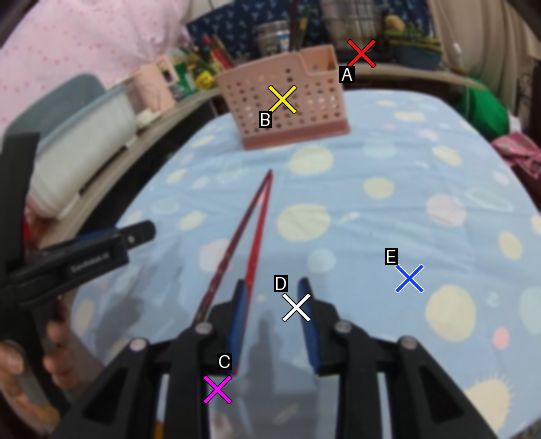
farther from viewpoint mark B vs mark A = mark A
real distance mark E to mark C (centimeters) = 17.0
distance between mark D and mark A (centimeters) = 99.9
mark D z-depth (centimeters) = 15.8
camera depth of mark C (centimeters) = 12.4
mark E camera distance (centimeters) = 14.2
